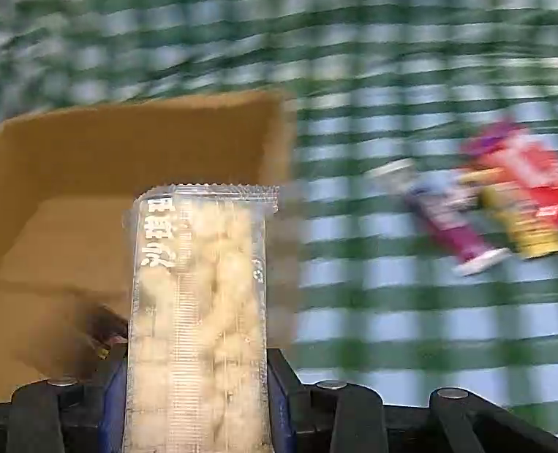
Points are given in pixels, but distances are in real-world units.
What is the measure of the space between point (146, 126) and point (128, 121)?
17 millimetres

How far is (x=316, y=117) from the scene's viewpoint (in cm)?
63.3

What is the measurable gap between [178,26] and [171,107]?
0.30 metres

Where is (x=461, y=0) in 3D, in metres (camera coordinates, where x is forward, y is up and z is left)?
(0.626, 0.282, -0.239)

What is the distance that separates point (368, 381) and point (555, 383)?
0.13 meters

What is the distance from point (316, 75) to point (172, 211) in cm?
57.2

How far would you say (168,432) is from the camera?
108 mm

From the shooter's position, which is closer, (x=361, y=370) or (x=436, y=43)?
(x=361, y=370)

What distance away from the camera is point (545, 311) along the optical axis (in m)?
0.38

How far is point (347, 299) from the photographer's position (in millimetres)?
423

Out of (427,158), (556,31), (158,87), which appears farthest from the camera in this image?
(158,87)

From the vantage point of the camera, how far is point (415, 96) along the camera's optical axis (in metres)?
0.63

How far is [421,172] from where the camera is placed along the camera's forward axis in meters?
0.52

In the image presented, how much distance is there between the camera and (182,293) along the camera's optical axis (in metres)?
0.13

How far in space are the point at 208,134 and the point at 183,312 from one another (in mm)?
355

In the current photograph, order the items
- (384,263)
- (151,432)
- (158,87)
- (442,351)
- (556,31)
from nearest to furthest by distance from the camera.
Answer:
(151,432), (442,351), (384,263), (556,31), (158,87)

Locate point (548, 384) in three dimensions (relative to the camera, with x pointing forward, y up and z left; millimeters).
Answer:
(329, -105, -186)

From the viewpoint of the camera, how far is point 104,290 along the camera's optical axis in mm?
427

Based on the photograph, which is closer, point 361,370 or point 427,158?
point 361,370

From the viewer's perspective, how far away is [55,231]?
19.41 inches

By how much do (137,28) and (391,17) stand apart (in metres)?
0.34

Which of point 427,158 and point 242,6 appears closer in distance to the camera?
point 427,158

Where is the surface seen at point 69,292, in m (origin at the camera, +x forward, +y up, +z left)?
(0.431, -0.056, 0.173)
